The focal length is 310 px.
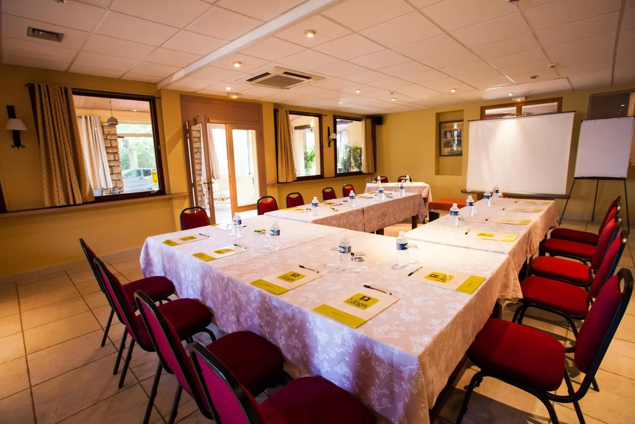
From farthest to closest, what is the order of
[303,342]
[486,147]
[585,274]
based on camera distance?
[486,147] > [585,274] > [303,342]

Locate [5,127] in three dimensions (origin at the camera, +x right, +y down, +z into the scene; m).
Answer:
(-3.79, -1.02, 3.71)

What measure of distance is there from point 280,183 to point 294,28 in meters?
4.26

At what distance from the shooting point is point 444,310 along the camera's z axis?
1.30m

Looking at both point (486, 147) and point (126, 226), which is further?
point (486, 147)

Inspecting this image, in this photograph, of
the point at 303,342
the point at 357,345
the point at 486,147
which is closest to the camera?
the point at 357,345

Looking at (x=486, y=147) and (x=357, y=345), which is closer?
(x=357, y=345)

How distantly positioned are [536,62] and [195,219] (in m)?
4.82

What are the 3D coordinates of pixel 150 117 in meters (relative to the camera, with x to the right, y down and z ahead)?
(-2.72, -1.53, 4.96)

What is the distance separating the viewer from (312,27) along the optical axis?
275 cm

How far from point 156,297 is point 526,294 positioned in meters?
2.66

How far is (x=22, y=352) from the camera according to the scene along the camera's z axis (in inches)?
96.6

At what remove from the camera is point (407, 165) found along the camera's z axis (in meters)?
8.88

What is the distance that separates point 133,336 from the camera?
1.73m

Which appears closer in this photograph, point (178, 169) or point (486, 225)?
point (486, 225)

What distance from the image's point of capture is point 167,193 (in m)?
5.20

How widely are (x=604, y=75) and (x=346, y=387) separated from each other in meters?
6.45

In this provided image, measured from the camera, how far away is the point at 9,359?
2.37 m

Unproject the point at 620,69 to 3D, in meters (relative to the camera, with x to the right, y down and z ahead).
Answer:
(4.48, -2.11, 4.53)

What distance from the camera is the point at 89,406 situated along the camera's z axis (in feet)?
6.15

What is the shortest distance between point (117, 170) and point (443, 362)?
6.77 m

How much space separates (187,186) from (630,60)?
6.73m

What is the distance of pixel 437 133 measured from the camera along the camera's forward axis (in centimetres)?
822
